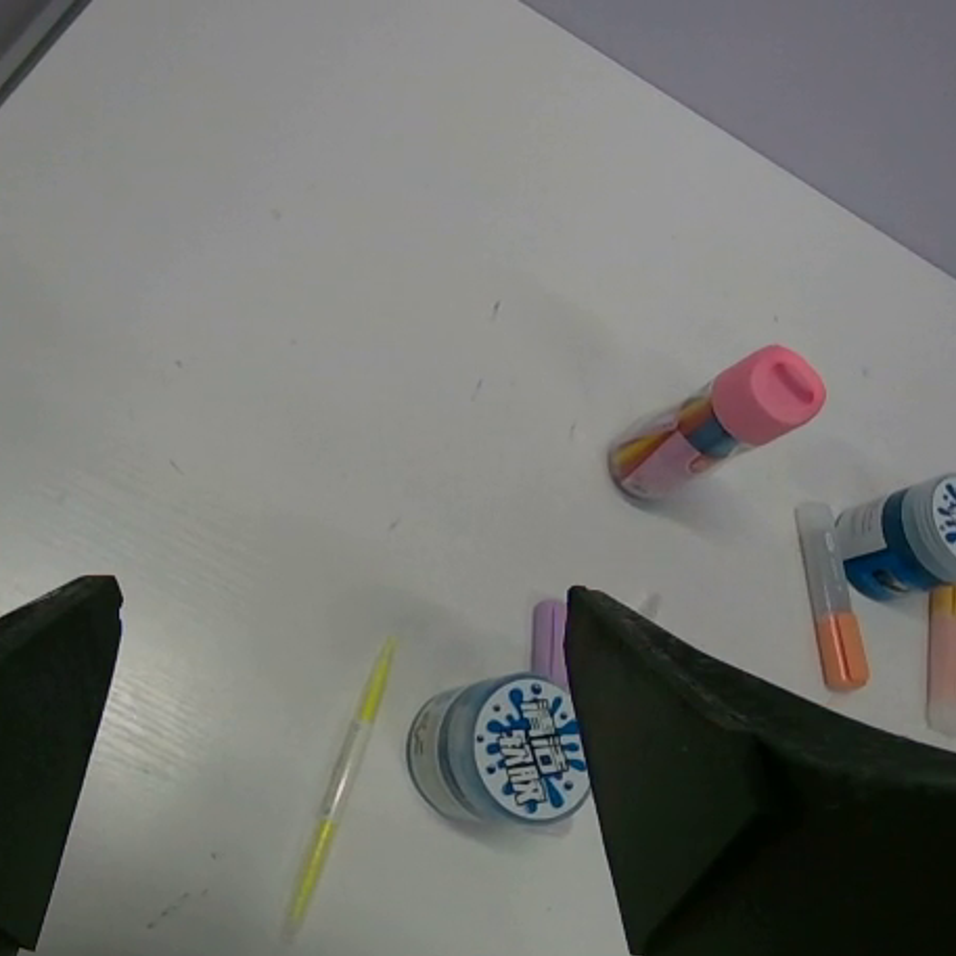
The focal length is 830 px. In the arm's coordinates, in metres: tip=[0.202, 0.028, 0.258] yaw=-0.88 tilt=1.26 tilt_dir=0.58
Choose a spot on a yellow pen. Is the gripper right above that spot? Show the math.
Yellow pen: pixel (358, 737)
Going straight down, the gripper lands at: (178, 729)
Error right in the image ≈ 0.085 m
Error up in the image ≈ -0.001 m
Image right, in the arm's axes = (cos(yaw), sin(yaw)) = (cos(-0.88), sin(-0.88)) = (0.637, -0.771)
Image up, in the arm's axes = (-sin(yaw), cos(yaw)) = (0.771, 0.637)
Move = error right × image right + error up × image up = 0.085 × (0.637, -0.771) + (-0.001) × (0.771, 0.637) = (0.053, -0.066) m
Goal = tip + move = (0.202, 0.028) + (0.053, -0.066) = (0.255, -0.038) m
Distance to move = √(0.053² + (-0.066)²) = 0.085 m
Lined up (within 0.02 m)? 0.085 ≥ 0.02, so no
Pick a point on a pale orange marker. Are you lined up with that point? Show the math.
Pale orange marker: pixel (841, 653)
Going straight down, the gripper lands at: (178, 729)
Error right in the image ≈ 0.378 m
Error up in the image ≈ 0.054 m
Image right, in the arm's axes = (cos(yaw), sin(yaw)) = (cos(-0.88), sin(-0.88)) = (0.637, -0.771)
Image up, in the arm's axes = (-sin(yaw), cos(yaw)) = (0.771, 0.637)
Move = error right × image right + error up × image up = 0.378 × (0.637, -0.771) + 0.054 × (0.771, 0.637) = (0.282, -0.257) m
Goal = tip + move = (0.202, 0.028) + (0.282, -0.257) = (0.484, -0.229) m
Distance to move = √(0.282² + (-0.257)²) = 0.382 m
Lined up (within 0.02 m)? 0.382 ≥ 0.02, so no
